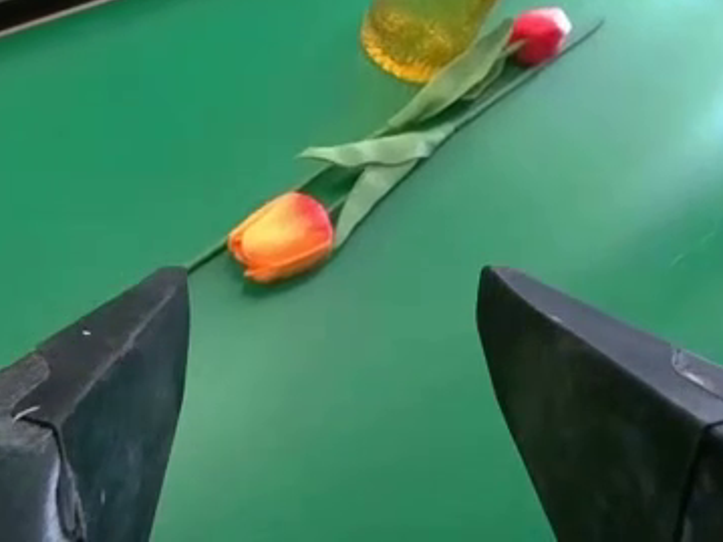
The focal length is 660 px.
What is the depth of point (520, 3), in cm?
44.4
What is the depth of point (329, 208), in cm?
32.0
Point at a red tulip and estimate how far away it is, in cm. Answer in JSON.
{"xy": [540, 31], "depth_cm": 39.3}
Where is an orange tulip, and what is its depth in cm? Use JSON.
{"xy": [282, 236], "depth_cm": 28.5}
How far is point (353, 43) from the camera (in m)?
0.390
